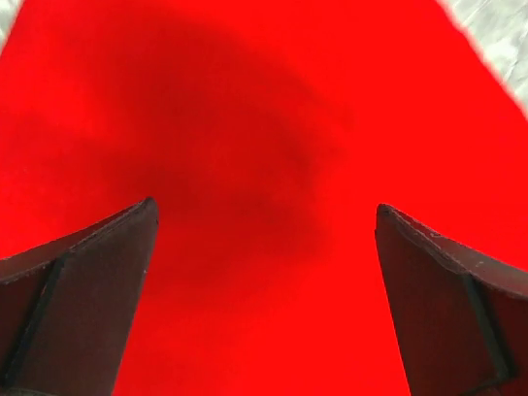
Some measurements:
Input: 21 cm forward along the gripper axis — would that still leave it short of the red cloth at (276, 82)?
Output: No
